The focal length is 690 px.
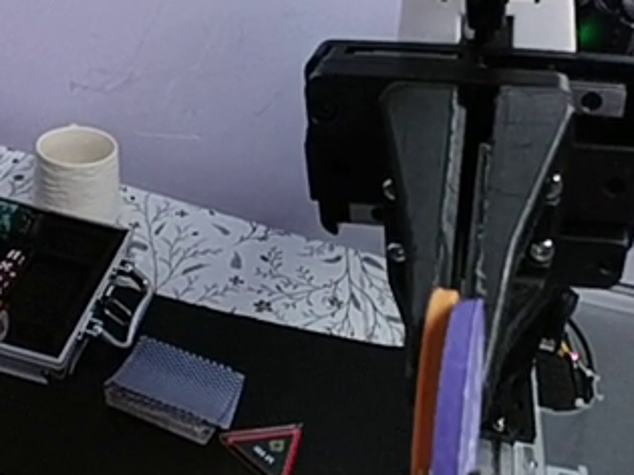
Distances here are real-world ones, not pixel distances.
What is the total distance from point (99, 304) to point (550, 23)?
505 millimetres

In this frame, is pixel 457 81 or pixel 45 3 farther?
pixel 45 3

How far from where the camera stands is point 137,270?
2.145 ft

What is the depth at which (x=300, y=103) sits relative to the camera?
79.1 centimetres

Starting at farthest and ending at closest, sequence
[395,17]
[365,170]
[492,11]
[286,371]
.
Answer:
[395,17] → [286,371] → [365,170] → [492,11]

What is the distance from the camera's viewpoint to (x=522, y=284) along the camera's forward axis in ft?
0.582

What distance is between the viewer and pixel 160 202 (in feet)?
2.635

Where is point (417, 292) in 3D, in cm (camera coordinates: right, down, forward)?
(2.0, 1.1, 13.8)

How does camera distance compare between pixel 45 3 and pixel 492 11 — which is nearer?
pixel 492 11

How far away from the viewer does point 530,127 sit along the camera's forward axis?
0.152 metres

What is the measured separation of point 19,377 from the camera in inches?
20.99

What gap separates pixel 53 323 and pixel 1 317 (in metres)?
0.051

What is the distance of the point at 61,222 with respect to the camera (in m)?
0.669

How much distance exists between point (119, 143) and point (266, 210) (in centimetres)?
21.4

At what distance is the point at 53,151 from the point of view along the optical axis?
0.711 metres

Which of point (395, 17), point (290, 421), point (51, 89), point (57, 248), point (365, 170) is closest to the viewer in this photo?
point (365, 170)

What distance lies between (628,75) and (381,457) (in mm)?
432

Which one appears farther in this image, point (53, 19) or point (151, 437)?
point (53, 19)

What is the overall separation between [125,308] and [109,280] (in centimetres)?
3.0

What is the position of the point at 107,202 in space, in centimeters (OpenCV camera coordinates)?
(-22.4, -3.4, 71.4)

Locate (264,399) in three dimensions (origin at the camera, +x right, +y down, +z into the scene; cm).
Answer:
(-4.6, 13.7, 57.4)

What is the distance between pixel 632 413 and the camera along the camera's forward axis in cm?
61.9

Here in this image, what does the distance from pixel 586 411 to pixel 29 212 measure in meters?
0.584
